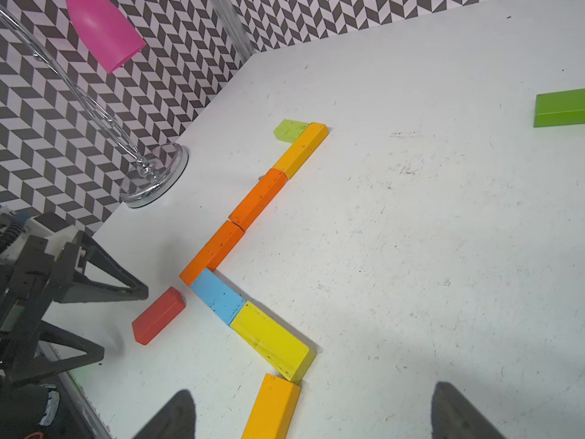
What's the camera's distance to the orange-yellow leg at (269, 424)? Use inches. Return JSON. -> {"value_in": 8.5}
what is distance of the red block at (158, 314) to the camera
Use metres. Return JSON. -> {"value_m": 0.331}
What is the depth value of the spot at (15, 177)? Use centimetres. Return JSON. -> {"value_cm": 53.9}
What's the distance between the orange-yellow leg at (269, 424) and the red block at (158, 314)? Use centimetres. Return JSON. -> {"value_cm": 17.9}
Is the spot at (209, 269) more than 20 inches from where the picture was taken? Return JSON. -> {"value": false}
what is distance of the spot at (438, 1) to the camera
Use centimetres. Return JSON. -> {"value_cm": 51.2}
